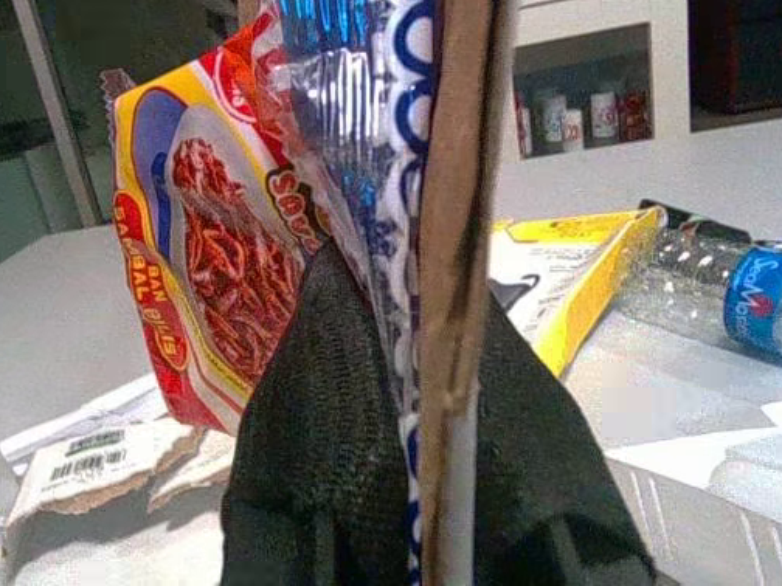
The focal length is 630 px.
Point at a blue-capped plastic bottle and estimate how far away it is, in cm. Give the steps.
Pixel: (709, 290)
Edges: (719, 344), (750, 245)
Size in the image = √((750 - 719)² + (344 - 245)²) = 104 px
Real size ≈ 5.2 cm
Distance from the camera = focal length × real size / size in the image = 630 × 5.2 / 104 = 31.5 cm
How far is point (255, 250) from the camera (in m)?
0.133
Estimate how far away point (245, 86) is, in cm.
11.9
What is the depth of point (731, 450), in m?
0.189
